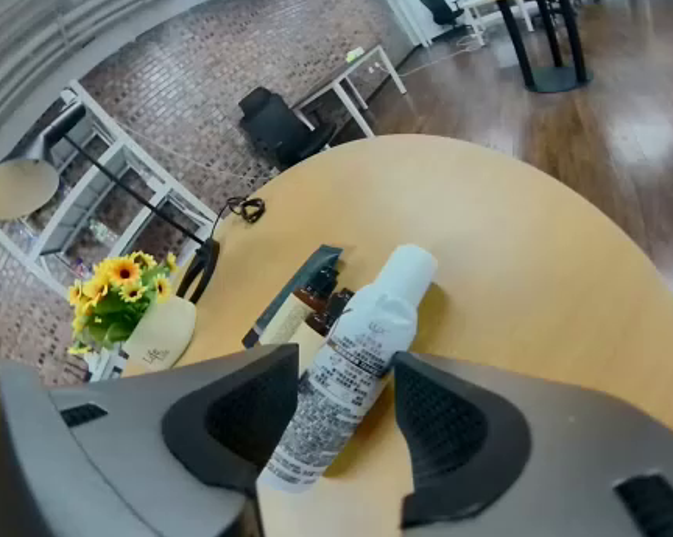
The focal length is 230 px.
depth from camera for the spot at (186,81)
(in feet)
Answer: 5.3ft
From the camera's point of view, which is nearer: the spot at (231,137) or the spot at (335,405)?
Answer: the spot at (335,405)
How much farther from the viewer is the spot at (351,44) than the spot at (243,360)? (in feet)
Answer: 8.4ft
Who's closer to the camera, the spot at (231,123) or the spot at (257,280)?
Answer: the spot at (257,280)
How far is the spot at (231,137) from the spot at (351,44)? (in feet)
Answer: 8.4ft
